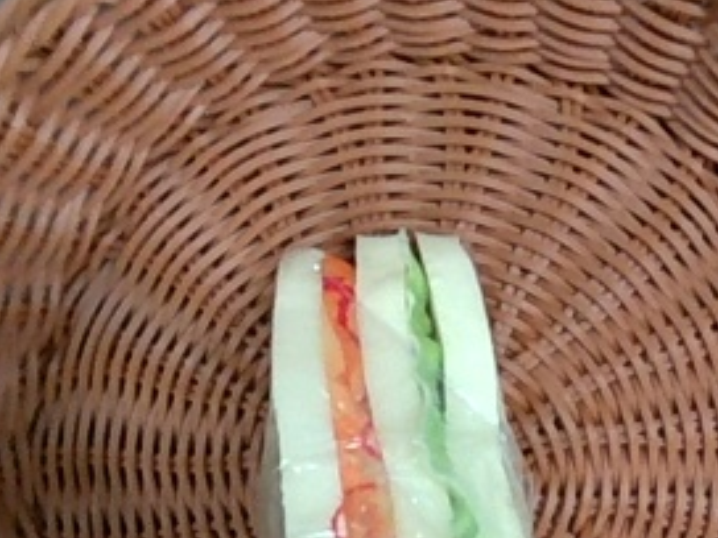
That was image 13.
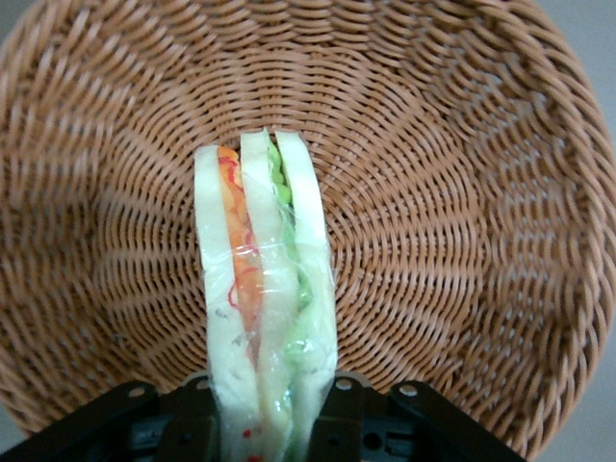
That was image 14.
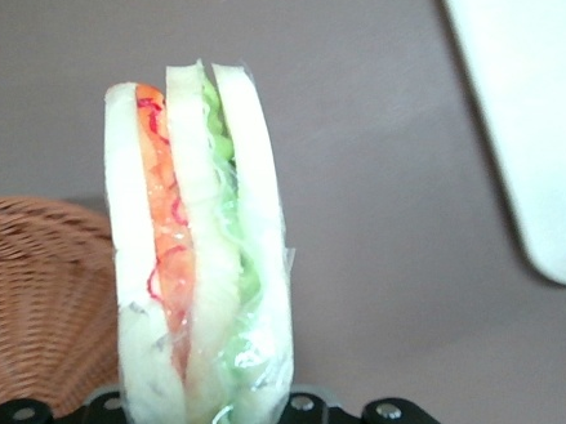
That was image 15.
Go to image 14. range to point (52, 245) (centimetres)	19.0
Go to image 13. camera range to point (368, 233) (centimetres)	27.2
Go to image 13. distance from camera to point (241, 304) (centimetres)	27.7
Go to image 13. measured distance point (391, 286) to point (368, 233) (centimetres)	3.1
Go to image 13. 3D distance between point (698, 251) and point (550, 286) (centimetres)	4.0
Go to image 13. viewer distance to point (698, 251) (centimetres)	26.3
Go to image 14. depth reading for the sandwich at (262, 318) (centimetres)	12.1
